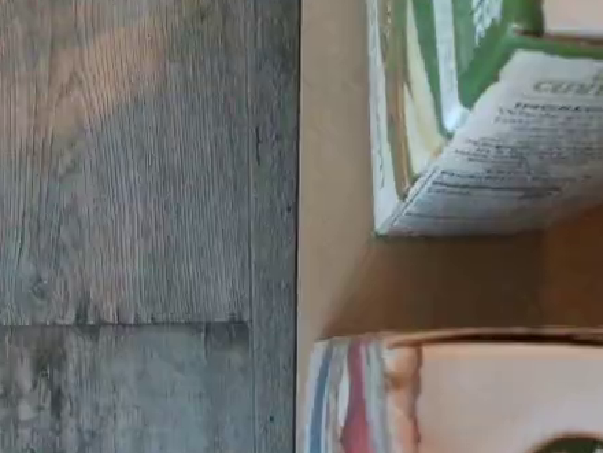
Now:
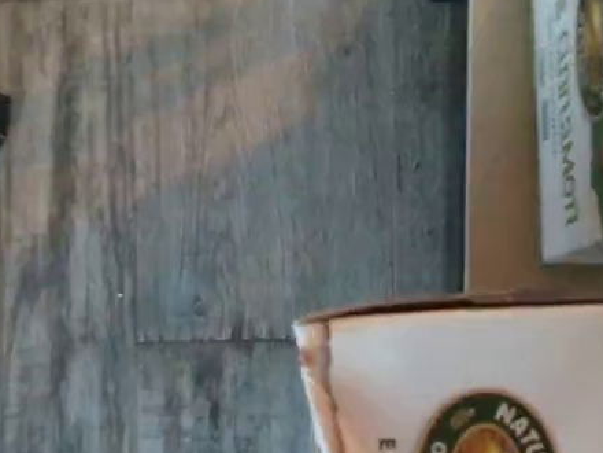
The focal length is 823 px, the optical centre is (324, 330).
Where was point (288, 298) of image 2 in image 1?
[137, 278]
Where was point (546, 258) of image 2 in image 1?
[377, 226]
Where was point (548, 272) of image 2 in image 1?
[386, 242]
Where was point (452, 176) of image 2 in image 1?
hidden
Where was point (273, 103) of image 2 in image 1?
[123, 70]
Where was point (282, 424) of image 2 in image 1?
[130, 415]
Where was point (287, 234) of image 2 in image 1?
[136, 210]
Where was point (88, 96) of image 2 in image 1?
out of view
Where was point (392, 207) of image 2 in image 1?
[250, 183]
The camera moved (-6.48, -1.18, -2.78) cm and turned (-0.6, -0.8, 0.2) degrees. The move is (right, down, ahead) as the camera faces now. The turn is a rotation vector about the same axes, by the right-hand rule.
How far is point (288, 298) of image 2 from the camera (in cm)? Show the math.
Same point in image 1: (137, 278)
Lens distortion: small
Without the rotation = (137, 278) rotated by (0.6, 0.8, -0.2) degrees = (149, 270)
Shift in x = 149 - 288 = -139 px
Pixels from centre = 149 - 324 = -175 px
Depth = (focal length * move right - pixels from centre * move ahead) / shift = (823 * (-6.48) - (-175) * (-2.78)) / (-139) = (-5333.04 - 486.5) / (-139) = -5819.54 / (-139) = 41.9 cm
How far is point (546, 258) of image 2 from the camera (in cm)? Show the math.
Same point in image 1: (377, 226)
Lens distortion: small
Without the rotation = (377, 226) rotated by (0.6, 0.8, -0.2) degrees = (388, 217)
Shift in x = 388 - 546 = -158 px
Pixels from centre = 388 - 324 = 64 px
Depth = (focal length * move right - pixels from centre * move ahead) / shift = (823 * (-6.48) - 64 * (-2.78)) / (-158) = (-5333.04 - (-177.92)) / (-158) = -5155.12 / (-158) = 32.6 cm
